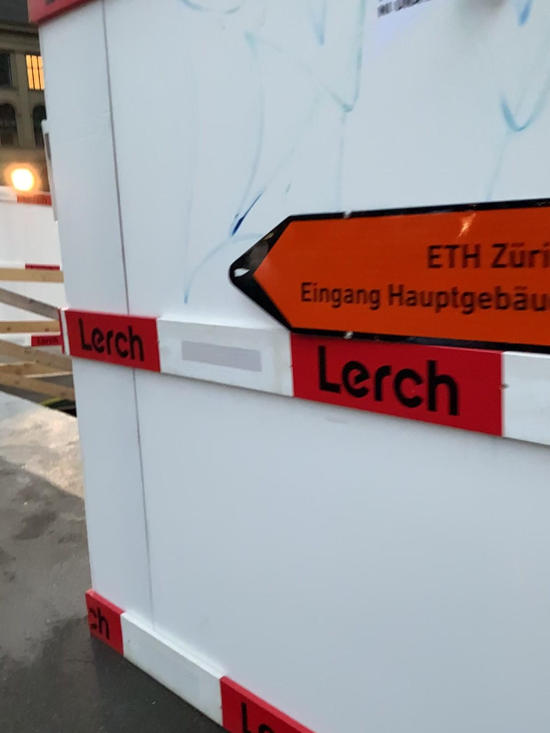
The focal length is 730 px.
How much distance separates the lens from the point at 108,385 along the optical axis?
222 centimetres

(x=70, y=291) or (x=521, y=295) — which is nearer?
(x=521, y=295)

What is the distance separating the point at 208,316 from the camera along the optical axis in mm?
1803

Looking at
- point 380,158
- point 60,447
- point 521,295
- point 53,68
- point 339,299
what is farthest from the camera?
point 60,447

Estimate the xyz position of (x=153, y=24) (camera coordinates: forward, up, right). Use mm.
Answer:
(1761, 836, -297)

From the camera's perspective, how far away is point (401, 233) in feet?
4.30

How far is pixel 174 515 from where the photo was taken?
208cm

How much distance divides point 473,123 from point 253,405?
2.71ft

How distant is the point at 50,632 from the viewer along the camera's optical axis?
2.54 m

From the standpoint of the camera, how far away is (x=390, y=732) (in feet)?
5.32

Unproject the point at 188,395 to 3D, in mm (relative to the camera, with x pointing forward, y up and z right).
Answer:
(1922, -75, -228)

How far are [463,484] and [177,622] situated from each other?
3.88ft

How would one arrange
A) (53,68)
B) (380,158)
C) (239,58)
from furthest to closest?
(53,68)
(239,58)
(380,158)

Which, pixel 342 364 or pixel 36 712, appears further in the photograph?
pixel 36 712

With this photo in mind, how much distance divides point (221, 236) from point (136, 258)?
1.19 ft

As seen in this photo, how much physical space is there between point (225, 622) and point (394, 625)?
0.60 meters

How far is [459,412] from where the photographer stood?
1.30 m

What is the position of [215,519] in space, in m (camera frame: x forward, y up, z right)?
(1.94, -0.40, -0.16)

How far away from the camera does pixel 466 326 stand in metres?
1.25

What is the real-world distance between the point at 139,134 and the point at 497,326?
1.11 metres

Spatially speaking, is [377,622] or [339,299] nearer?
[339,299]

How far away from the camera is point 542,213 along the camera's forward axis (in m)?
1.12

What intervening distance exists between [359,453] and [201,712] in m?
1.07
